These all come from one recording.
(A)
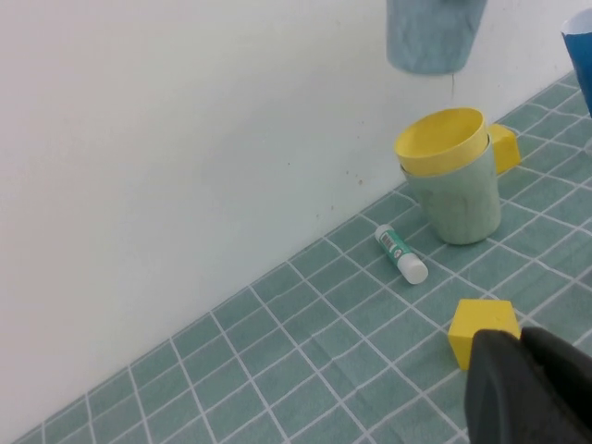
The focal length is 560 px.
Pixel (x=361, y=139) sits 62 centimetres from the camera.
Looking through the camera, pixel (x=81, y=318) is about 56 centimetres away.
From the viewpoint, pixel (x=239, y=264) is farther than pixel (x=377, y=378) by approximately 17 centimetres.
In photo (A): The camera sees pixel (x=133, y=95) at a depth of 50 centimetres.
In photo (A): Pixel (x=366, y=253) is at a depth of 58 centimetres.
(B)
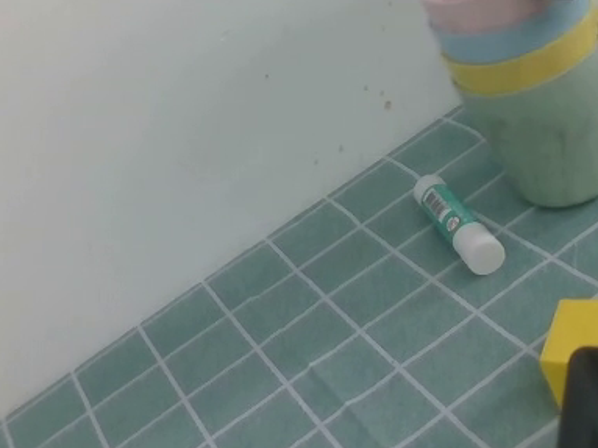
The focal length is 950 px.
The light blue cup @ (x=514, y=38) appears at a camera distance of 46 centimetres.
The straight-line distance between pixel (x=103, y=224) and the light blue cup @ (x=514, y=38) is 27 centimetres.
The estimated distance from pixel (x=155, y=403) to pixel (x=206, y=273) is 11 centimetres.
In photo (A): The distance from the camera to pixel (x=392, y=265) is 55 centimetres.
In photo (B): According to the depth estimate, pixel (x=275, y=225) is 64 centimetres from the camera.
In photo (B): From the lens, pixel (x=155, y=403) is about 55 centimetres away.
